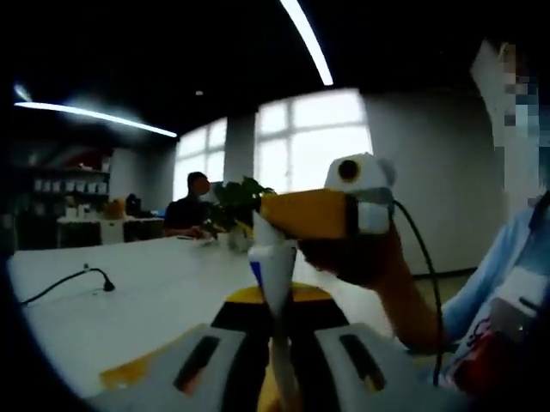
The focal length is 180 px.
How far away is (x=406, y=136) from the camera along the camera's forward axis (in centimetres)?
184.0

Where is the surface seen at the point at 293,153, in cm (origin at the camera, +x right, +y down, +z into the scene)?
(19.8, -76.1, 260.3)

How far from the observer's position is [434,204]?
5.452 feet

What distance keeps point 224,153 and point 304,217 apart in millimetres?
3310

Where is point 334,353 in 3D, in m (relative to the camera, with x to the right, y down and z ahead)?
(0.019, 0.053, 0.045)

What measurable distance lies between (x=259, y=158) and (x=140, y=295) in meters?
2.719

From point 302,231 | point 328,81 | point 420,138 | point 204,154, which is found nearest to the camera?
point 302,231

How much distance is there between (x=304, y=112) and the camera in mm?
2522

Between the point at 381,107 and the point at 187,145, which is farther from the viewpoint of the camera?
the point at 187,145

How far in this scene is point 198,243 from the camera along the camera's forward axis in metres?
0.941

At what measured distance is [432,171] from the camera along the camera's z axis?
5.483 ft

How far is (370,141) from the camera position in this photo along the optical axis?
6.856 feet

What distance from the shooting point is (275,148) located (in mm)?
2714

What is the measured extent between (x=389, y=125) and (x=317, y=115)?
1085mm

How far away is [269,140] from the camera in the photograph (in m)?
2.761

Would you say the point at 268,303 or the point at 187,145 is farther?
the point at 187,145

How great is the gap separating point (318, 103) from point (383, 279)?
284.1 centimetres
